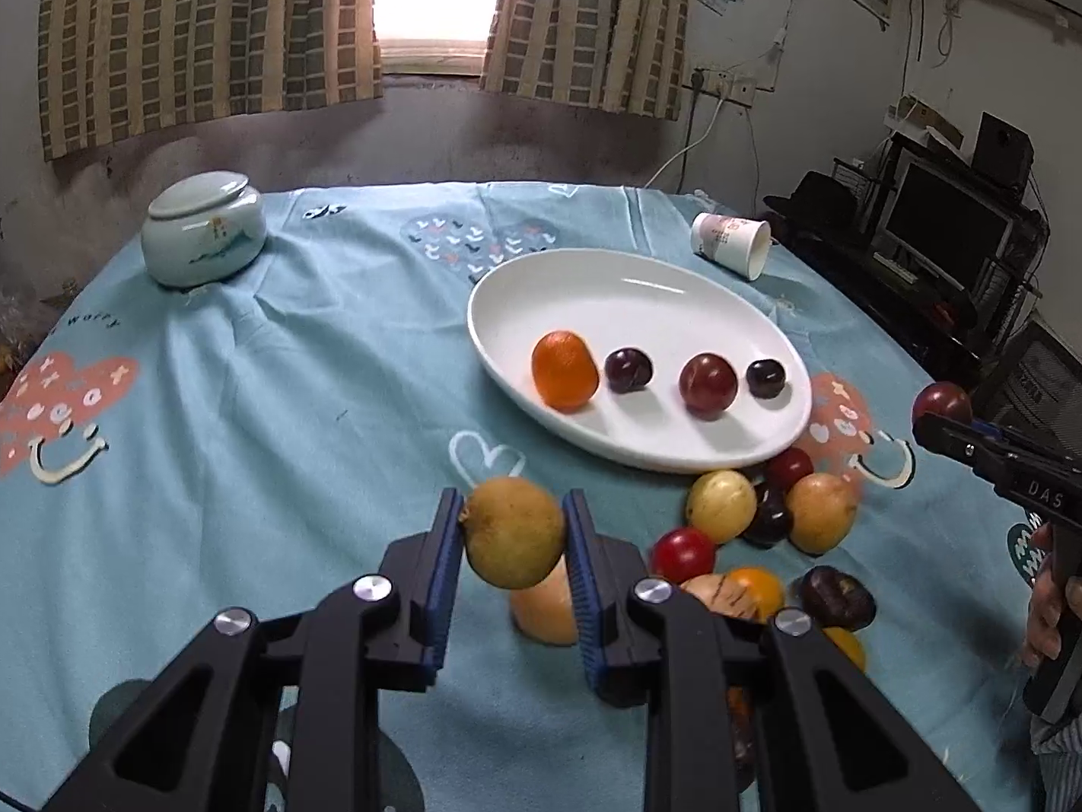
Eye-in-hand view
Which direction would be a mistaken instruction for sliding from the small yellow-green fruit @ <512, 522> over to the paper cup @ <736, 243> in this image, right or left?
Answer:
Left.
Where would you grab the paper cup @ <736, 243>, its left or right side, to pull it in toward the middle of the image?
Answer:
Left.
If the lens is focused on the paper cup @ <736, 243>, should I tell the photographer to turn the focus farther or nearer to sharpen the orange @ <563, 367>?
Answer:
Nearer.
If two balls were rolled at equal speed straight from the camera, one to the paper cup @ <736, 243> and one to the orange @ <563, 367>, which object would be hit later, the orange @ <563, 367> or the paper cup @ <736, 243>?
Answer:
The paper cup.
